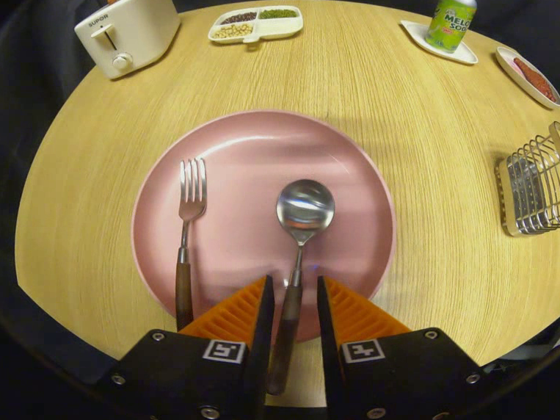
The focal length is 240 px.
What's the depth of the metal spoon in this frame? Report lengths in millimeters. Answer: 167 mm
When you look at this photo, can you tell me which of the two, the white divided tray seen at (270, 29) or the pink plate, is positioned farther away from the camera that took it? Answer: the white divided tray
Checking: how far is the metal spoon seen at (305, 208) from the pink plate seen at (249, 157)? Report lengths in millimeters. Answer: 76 mm
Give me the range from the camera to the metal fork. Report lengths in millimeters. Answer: 188 mm
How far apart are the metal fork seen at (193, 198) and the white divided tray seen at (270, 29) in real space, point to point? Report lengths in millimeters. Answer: 316 mm
